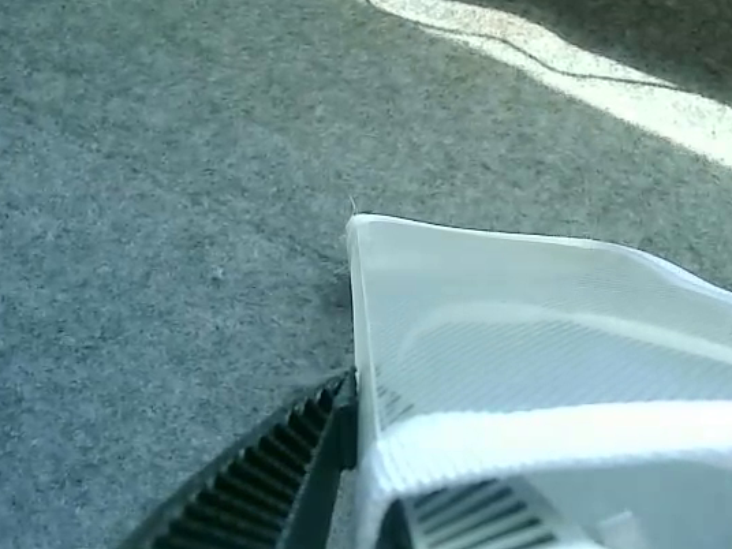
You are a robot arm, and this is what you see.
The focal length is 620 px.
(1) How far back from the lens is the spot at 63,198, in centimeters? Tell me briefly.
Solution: In this image, the depth of the spot at 63,198 is roughly 32.4 cm.
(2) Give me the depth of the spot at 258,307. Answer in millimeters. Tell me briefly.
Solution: The range from the camera to the spot at 258,307 is 297 mm.
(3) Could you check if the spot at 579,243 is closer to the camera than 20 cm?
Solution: nope
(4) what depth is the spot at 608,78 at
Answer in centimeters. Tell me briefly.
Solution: The spot at 608,78 sits 36.3 cm from the camera.
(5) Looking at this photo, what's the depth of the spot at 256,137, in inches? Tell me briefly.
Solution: The spot at 256,137 has a depth from the camera of 13.5 in.
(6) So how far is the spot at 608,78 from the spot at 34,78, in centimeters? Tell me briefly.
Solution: The estimated distance from the spot at 34,78 to the spot at 608,78 is 33.0 cm.
